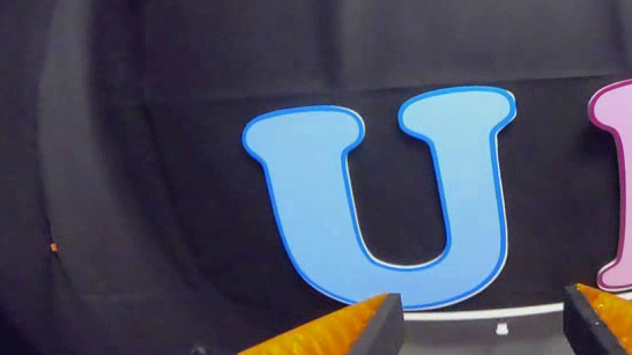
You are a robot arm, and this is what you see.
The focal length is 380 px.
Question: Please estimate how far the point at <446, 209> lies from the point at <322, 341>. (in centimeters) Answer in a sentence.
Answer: The actual distance between the point at <446, 209> and the point at <322, 341> is close to 31.0 cm.

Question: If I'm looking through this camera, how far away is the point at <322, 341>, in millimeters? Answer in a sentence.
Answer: The range from the camera to the point at <322, 341> is 116 mm.

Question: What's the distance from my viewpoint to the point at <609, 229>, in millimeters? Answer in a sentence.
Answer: From where the picture was taken, the point at <609, 229> is about 327 mm away.

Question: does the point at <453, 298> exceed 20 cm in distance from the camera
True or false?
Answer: True

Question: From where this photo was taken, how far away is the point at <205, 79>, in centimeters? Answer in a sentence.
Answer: From the lens, the point at <205, 79> is about 47.5 cm away.

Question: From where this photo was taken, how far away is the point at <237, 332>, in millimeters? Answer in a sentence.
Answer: The distance from the camera to the point at <237, 332> is 592 mm.

